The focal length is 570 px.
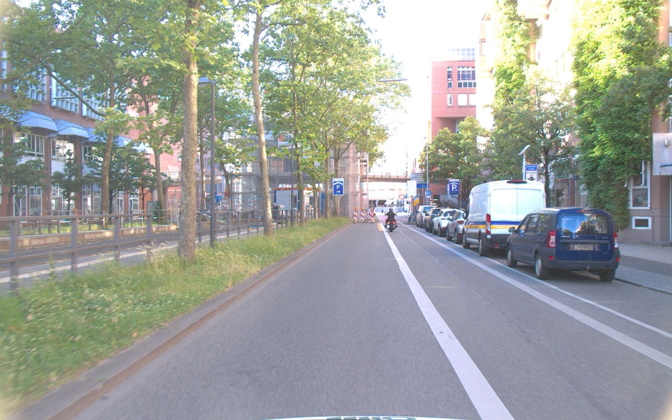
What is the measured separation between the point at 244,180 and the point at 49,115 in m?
26.1

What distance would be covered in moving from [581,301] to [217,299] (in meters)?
6.04

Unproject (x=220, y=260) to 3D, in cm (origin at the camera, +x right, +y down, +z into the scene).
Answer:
(-260, 111, 1214)

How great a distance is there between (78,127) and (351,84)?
99.0ft

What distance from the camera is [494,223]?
731 inches

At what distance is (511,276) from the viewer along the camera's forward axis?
513 inches

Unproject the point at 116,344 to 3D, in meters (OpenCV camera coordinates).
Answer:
(-2.23, 1.30, 5.59)

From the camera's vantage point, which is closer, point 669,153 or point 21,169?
point 669,153

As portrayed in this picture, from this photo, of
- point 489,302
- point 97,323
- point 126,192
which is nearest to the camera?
point 97,323

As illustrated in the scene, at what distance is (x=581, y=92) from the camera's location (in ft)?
88.8

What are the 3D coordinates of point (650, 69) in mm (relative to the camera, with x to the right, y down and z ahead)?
(9118, -3864, 16700)

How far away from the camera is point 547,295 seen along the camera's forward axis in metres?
10.2

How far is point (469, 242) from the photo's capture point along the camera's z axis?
76.0 feet

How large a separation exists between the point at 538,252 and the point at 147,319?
31.8ft

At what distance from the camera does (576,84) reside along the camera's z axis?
27833 millimetres

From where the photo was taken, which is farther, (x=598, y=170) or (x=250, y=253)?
(x=598, y=170)

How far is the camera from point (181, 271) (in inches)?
430

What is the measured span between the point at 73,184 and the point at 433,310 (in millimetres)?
46227

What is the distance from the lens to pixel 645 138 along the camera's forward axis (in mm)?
24120

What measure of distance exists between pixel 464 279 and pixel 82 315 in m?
8.21

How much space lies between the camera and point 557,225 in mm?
12568

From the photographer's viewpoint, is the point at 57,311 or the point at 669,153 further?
the point at 669,153

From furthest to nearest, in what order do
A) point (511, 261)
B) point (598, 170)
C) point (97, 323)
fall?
point (598, 170) > point (511, 261) > point (97, 323)
